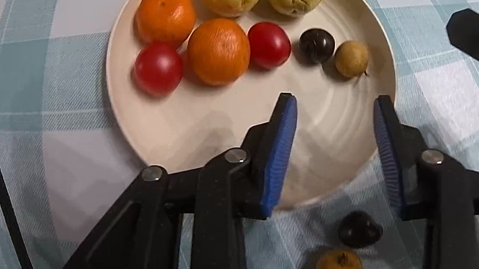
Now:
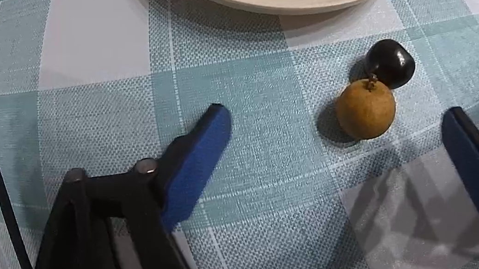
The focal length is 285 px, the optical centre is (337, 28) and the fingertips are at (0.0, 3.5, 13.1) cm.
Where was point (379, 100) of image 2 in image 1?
out of view
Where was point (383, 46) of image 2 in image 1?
[355, 218]
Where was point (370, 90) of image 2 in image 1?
[342, 266]
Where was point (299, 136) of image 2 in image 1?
out of view
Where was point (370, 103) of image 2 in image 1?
out of view
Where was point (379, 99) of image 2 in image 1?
out of view
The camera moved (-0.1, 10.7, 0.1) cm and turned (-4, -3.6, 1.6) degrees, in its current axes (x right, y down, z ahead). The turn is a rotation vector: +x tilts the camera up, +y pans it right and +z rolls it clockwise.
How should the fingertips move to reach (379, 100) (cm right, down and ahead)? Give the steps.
Same point in image 1: out of view, so can't triangulate
Estimated depth ≈ 13.6 cm
Right of the camera = (x − centre x) × depth ÷ focal length = (379 − 337) × 13.6 ÷ 285 = 2.0 cm
Down from the camera = (y − centre y) × depth ÷ focal length = (100 − 28) × 13.6 ÷ 285 = 3.4 cm
Offset = (right, down, depth) − fingertips = (2.0, 3.4, 13.6) − (0.0, 3.5, 13.1) = (2.0, -0.1, 0.5) cm
Between the fingers? maybe
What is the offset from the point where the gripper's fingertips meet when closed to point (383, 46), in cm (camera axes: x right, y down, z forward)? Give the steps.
Same point in image 1: (355, 218)
Lens distortion: too large to triangulate
Estimated depth ≈ 16.5 cm
Right of the camera = (x − centre x) × depth ÷ focal length = (383 − 337) × 16.5 ÷ 285 = 2.7 cm
Down from the camera = (y − centre y) × depth ÷ focal length = (46 − 28) × 16.5 ÷ 285 = 1.0 cm
Offset = (right, down, depth) − fingertips = (2.7, 1.0, 16.5) − (0.0, 3.5, 13.1) = (2.7, -2.5, 3.4) cm
Between the fingers? no
